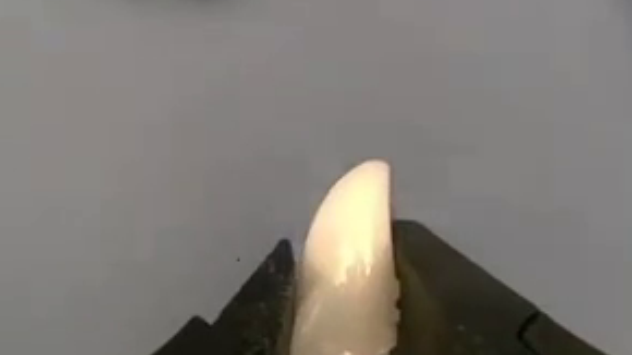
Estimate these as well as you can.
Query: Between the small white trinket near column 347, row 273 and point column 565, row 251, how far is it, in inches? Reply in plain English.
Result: Around 2 inches.
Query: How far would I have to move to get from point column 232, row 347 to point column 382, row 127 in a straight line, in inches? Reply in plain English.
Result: Roughly 3 inches in a straight line.
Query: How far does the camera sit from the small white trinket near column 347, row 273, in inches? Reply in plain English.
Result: Maybe 4 inches.
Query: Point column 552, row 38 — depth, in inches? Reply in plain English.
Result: Close to 5 inches.
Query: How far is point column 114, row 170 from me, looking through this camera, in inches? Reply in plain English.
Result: It's about 5 inches away.
